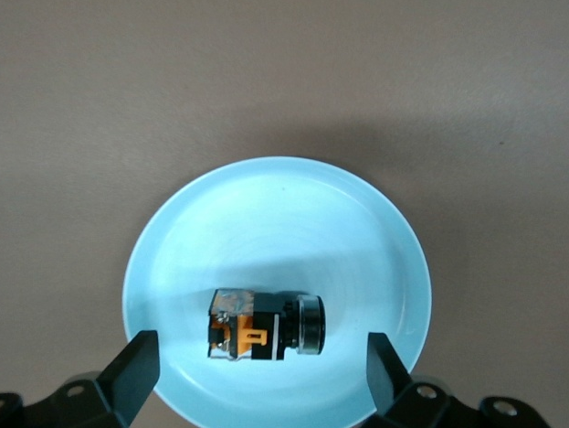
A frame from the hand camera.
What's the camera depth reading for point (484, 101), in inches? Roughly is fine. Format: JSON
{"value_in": 8}
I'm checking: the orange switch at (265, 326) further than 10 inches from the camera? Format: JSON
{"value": false}
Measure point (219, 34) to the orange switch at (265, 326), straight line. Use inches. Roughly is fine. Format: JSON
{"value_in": 7}
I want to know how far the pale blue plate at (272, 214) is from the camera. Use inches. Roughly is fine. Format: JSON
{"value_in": 8}
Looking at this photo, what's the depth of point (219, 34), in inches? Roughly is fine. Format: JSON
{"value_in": 8}
